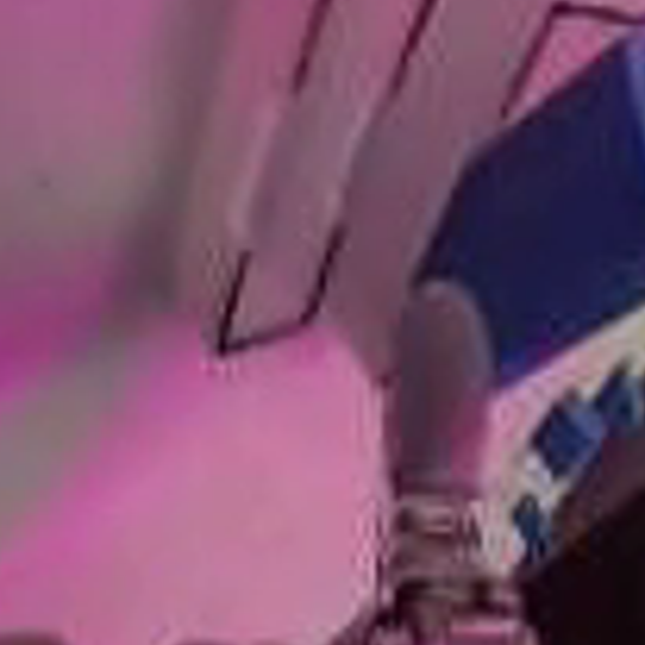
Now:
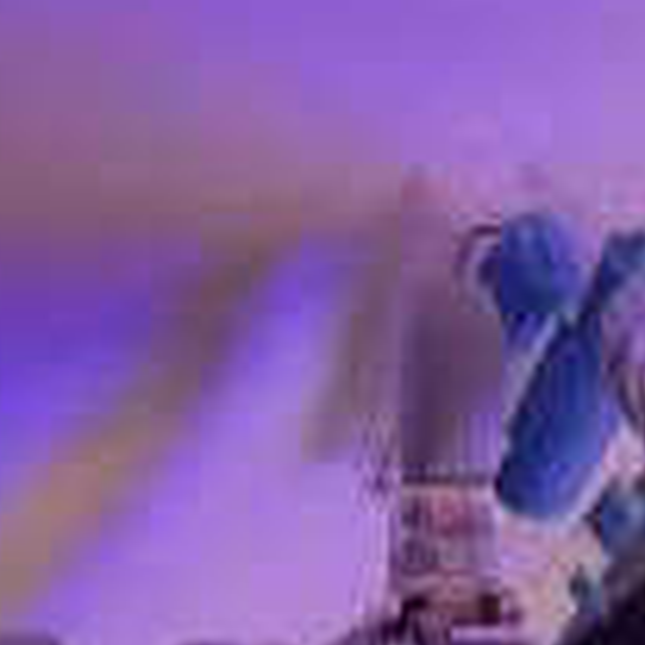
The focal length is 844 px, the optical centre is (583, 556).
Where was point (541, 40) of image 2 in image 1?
out of view
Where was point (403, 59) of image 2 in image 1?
out of view
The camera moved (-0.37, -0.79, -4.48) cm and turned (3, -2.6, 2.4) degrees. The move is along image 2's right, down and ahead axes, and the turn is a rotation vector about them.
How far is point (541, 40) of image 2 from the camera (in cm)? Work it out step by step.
In image 1: out of view, so can't triangulate
Estimated depth ~ 13.4 cm
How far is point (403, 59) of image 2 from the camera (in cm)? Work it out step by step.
In image 1: out of view, so can't triangulate
Estimated depth ~ 11.3 cm
